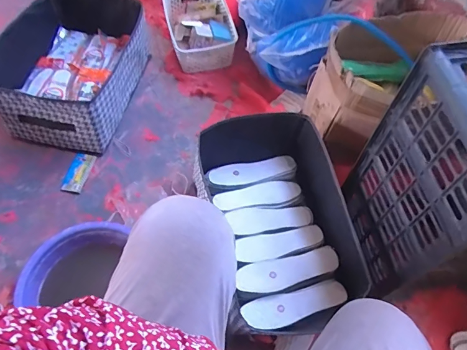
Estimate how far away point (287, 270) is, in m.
0.790
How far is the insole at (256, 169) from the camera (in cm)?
95.6
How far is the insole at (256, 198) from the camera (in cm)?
92.7
